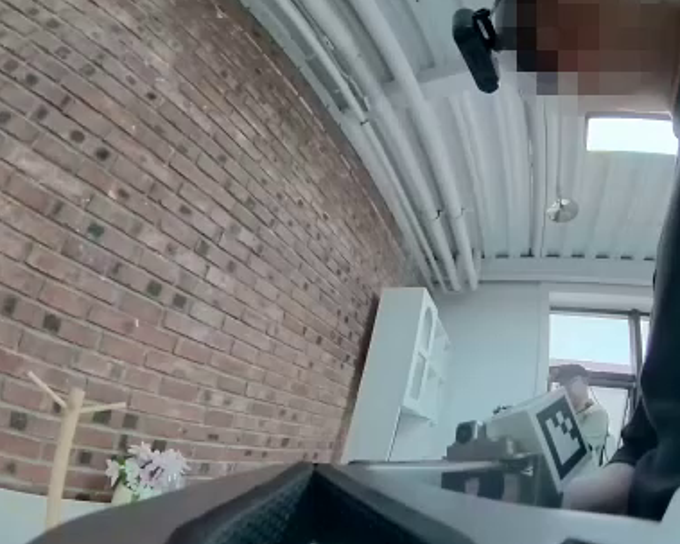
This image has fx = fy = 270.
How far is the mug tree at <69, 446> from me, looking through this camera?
Around 0.21m.
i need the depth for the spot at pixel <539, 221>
Looks like 2.21m.
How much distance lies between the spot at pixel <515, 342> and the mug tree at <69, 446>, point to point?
Straight line: 2.95m.
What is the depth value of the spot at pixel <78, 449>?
The spot at pixel <78, 449> sits about 0.37m away.
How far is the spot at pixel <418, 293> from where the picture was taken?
1.55m from the camera.
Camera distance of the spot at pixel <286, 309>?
It's roughly 1.05m from the lens.
